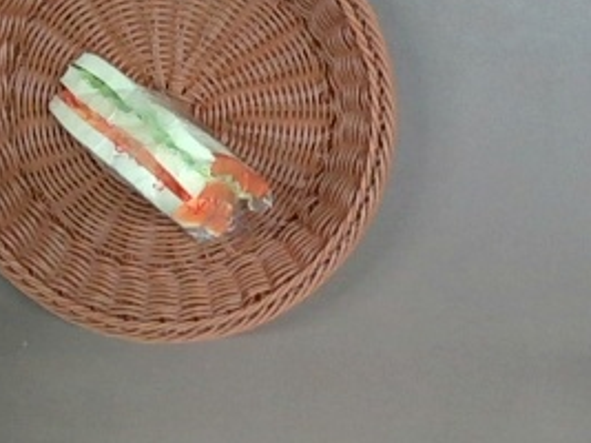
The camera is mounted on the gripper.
Let me know the depth of the basket at pixel x=12, y=60. Answer in centimetres. -> Roughly 56.8 cm.
is the sandwich at pixel x=158, y=145 closer than 30 cm to the camera
(Y/N) -> N.
How much distance separates the camera from the point at x=558, y=324? Answer in centimetres. -> Roughly 63.2 cm.
Can you estimate how far the sandwich at pixel x=158, y=145 is from the basket at pixel x=12, y=60? Answer in centimetres. -> Roughly 12.3 cm.
